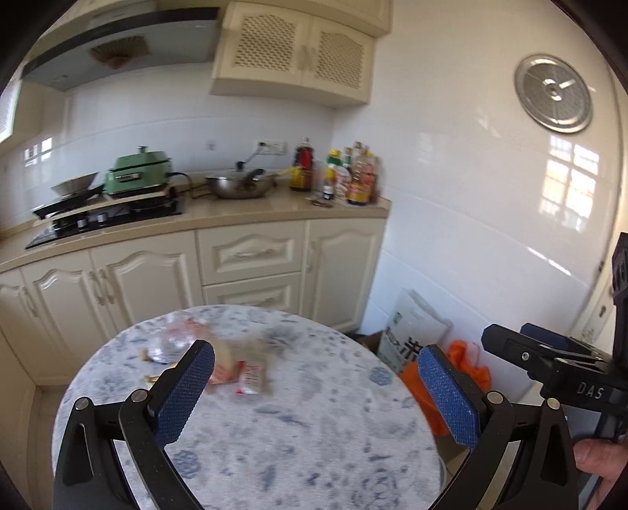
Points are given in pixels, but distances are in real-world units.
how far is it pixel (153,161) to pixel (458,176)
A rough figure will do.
110 centimetres.
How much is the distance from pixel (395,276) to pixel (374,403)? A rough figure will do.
88 centimetres.
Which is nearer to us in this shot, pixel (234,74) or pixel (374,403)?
Pixel (374,403).
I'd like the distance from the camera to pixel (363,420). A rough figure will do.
30 centimetres.
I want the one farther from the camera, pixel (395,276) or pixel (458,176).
Pixel (395,276).
